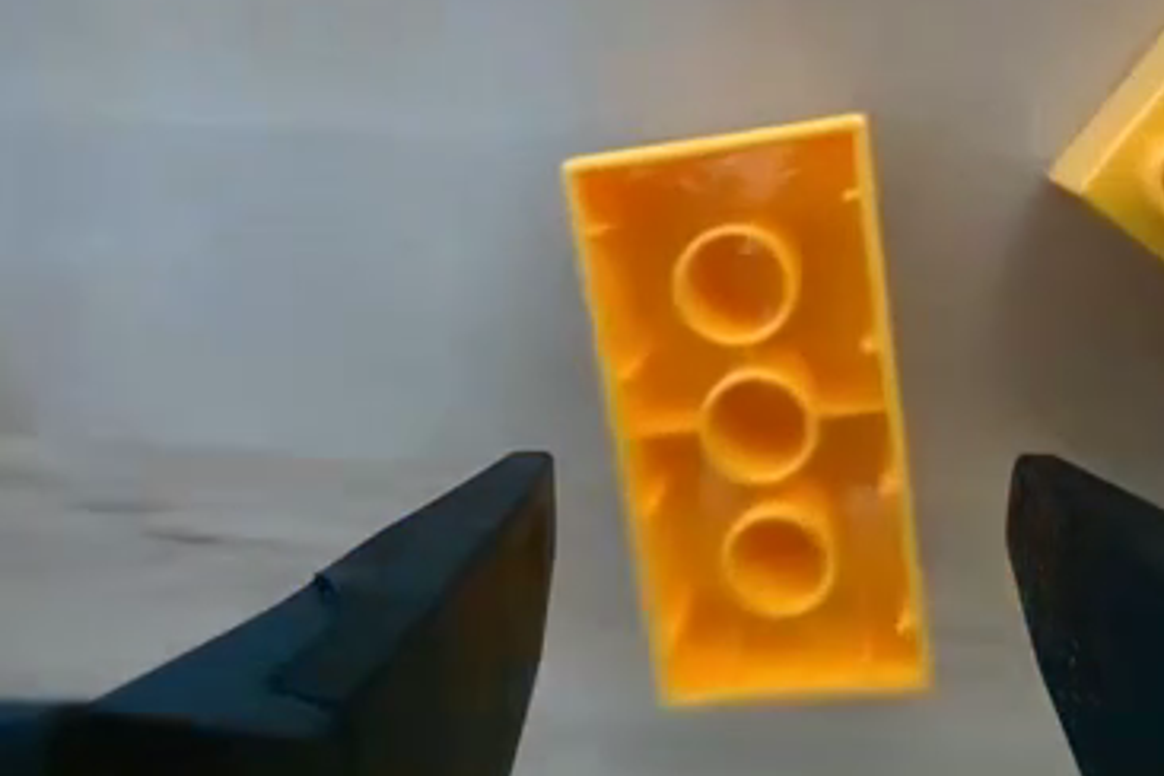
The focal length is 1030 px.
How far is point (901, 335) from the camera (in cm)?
13.2
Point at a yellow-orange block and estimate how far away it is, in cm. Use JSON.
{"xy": [723, 224], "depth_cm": 11.0}
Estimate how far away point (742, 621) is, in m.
0.12
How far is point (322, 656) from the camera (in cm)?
6.3
